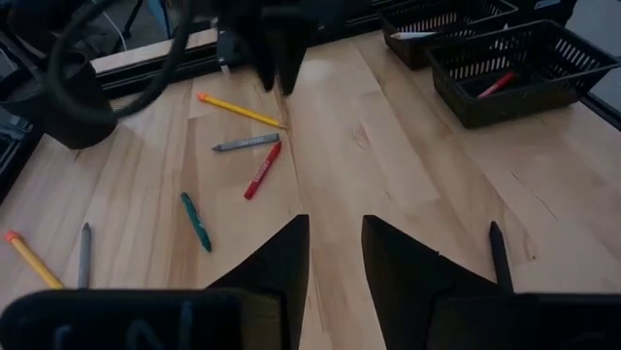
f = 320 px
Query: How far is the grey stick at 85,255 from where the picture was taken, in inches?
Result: 12.8
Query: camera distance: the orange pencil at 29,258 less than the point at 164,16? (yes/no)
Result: yes
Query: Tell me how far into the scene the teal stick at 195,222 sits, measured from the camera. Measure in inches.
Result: 12.9
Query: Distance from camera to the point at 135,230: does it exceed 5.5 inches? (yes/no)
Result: yes
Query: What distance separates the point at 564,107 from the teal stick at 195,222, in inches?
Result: 16.9
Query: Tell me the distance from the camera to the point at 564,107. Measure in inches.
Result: 13.9
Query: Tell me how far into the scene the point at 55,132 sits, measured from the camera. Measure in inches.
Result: 16.8
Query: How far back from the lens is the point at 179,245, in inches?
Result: 12.5
